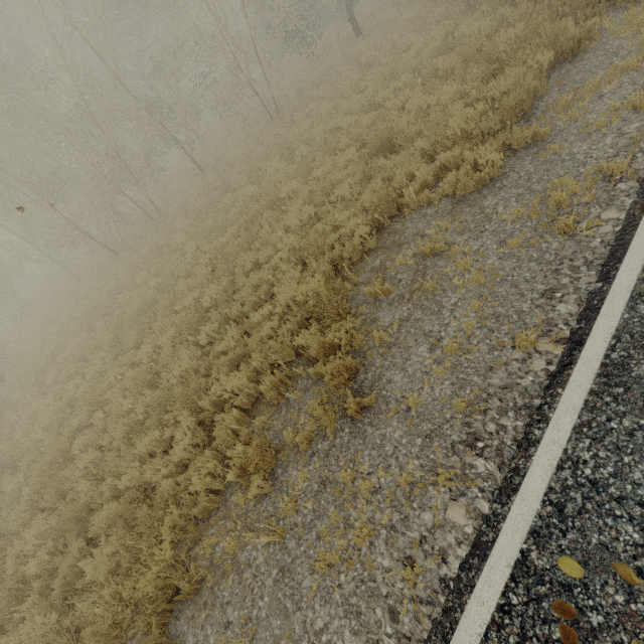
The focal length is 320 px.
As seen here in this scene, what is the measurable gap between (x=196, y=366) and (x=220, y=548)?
358 cm

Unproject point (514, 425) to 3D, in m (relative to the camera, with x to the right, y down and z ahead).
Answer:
(1.92, 1.03, 3.21)

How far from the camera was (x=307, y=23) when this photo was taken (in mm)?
18469

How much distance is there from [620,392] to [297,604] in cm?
373

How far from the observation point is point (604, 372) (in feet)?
9.71

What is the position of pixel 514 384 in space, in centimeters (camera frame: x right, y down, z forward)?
(206, 67, 345)

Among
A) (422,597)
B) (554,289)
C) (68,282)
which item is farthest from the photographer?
(68,282)

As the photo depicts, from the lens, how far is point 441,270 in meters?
4.96

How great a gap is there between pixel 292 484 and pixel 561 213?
513cm

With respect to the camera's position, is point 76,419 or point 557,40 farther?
point 76,419

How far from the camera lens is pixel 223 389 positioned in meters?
6.07

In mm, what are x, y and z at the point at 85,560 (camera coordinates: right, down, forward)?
(-3752, 3783, 5098)

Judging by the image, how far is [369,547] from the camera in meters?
3.30

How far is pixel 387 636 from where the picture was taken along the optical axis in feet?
9.24

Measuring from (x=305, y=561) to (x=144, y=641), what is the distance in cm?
249

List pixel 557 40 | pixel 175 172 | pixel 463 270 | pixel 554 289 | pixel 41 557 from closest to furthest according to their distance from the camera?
pixel 554 289, pixel 463 270, pixel 41 557, pixel 557 40, pixel 175 172

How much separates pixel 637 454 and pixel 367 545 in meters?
2.50

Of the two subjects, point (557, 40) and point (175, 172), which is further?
point (175, 172)

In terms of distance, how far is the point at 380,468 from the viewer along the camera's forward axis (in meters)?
3.63

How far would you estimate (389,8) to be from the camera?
17672 millimetres

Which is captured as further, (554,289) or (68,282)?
(68,282)

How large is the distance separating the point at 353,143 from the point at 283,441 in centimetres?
841

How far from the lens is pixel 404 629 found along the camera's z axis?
9.11 ft
